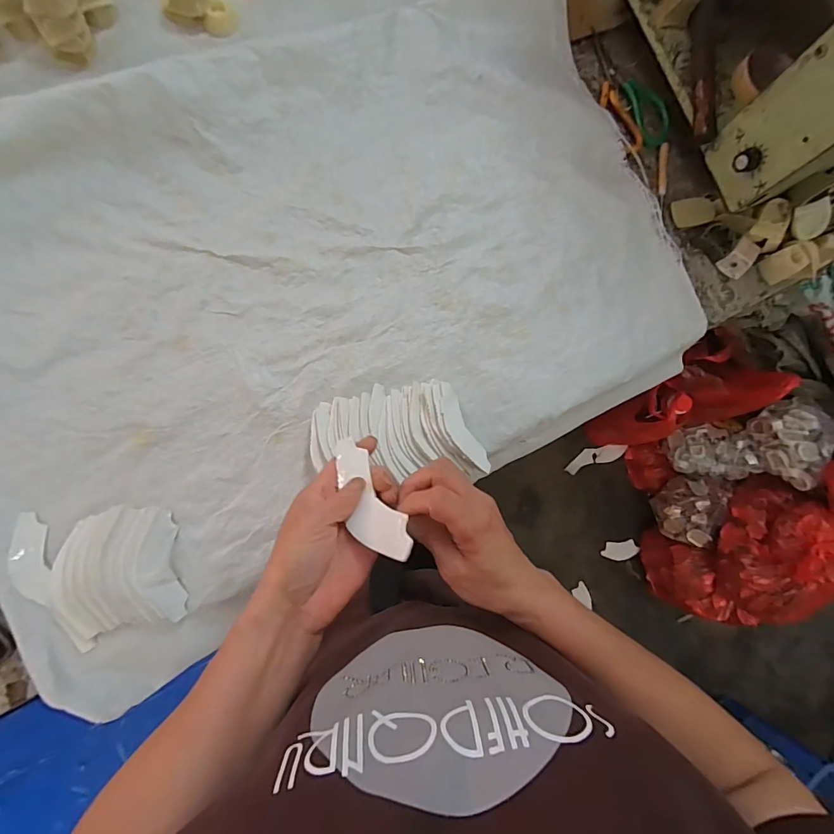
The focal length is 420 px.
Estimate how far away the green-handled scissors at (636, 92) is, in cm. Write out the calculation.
Edges: (594, 50), (669, 128)
Actual span across the line of sight ≈ 15.6 cm
Span in the image = sqrt((669 - 594)^2 + (128 - 50)^2) = 108 px
Depth = focal length * actual span / span in the image = 420 * 15.6 / 108 = 60.7 cm
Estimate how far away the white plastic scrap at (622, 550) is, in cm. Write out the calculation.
Edges: (600, 553), (639, 548)
Actual span across the line of sight ≈ 12.2 cm
Span in the image = sqrt((639 - 600)^2 + (553 - 548)^2) = 39 px
Depth = focal length * actual span / span in the image = 420 * 12.2 / 39 = 131.4 cm
